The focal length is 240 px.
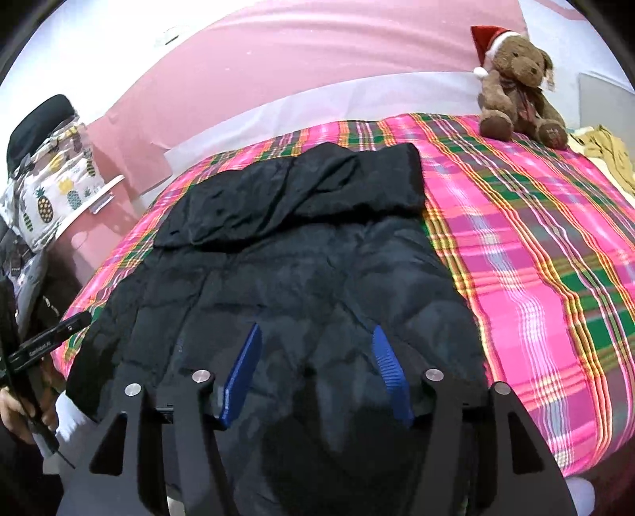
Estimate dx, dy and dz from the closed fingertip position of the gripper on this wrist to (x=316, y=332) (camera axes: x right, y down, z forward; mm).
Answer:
(-1, 15, 58)

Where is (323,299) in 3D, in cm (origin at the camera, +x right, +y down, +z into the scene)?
(0.7, 2.8, 20.6)

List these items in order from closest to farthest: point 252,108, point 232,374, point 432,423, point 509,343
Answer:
point 432,423 < point 232,374 < point 509,343 < point 252,108

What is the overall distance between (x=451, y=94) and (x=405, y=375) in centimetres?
97.2

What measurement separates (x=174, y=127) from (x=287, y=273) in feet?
3.591

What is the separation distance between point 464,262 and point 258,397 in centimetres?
24.4

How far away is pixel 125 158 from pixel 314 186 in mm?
1365

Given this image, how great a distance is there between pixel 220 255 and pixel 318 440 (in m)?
0.257

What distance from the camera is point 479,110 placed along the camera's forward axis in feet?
2.050

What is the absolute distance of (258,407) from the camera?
0.496ft

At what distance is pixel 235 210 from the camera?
0.307 metres

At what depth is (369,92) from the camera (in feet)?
2.265

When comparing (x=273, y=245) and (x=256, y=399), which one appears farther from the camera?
(x=273, y=245)

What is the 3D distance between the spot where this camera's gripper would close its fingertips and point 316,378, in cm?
5.3

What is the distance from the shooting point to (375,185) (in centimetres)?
28.9

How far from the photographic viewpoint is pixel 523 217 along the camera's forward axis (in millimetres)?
253

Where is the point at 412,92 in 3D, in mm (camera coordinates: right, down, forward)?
(343, -619, 654)

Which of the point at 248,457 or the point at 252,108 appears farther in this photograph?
the point at 252,108

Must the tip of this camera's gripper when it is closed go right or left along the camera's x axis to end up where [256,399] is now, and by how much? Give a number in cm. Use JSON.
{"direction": "left", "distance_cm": 4.4}

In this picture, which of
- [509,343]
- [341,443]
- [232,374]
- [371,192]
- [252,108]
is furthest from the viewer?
[252,108]

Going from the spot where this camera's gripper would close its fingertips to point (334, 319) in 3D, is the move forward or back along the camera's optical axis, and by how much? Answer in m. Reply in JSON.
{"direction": "forward", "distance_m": 0.062}

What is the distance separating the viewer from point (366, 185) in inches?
11.52

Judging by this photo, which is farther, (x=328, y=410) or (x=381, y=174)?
(x=381, y=174)

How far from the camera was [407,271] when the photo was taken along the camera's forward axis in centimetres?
20.0

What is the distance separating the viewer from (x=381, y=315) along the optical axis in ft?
0.579

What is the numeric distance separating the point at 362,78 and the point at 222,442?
0.972 metres

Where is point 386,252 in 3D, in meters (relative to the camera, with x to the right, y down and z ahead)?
(0.068, -0.014, 0.228)
